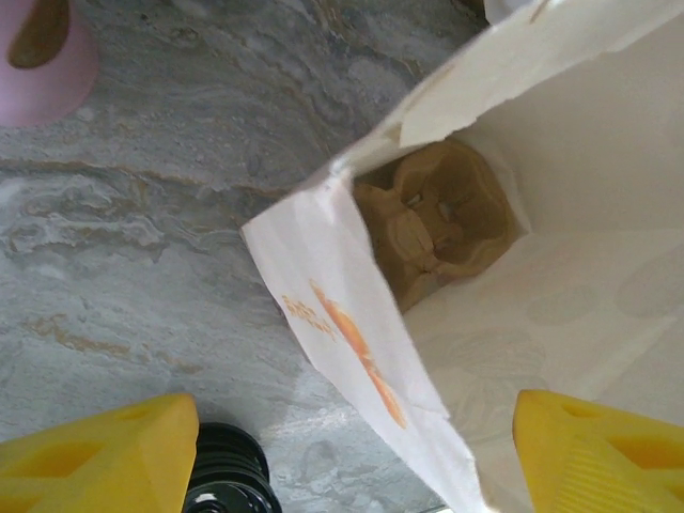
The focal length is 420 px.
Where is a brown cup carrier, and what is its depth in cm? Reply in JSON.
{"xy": [442, 224], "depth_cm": 37.7}
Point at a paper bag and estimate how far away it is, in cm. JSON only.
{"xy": [566, 96], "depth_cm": 25.7}
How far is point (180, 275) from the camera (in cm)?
32.0
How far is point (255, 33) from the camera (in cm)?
33.7
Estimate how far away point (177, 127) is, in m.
0.32
